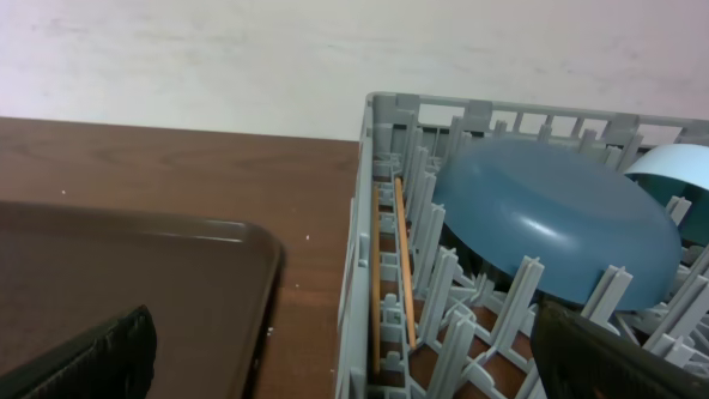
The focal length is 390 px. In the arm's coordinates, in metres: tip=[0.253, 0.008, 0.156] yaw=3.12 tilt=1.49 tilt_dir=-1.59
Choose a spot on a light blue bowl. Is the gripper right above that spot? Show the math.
Light blue bowl: pixel (535, 201)
Where the gripper would land: below the image
Error right in the image ~ 0.145 m
Error up in the image ~ 0.175 m
Image right, in the arm's axes = (cos(yaw), sin(yaw)) = (cos(3.12), sin(3.12)) = (-1.000, 0.022)
Image up, in the arm's axes = (-sin(yaw), cos(yaw)) = (-0.022, -1.000)
Move = error right * image right + error up * image up = 0.145 * (-1.000, 0.022) + 0.175 * (-0.022, -1.000) = (-0.149, -0.172) m
New position = tip + move = (0.253, 0.008) + (-0.149, -0.172) = (0.104, -0.164) m
Distance to move = sqrt((-0.149)**2 + (-0.172)**2) = 0.228 m
Lined up (within 0.02 m)? 0.228 >= 0.02, so no
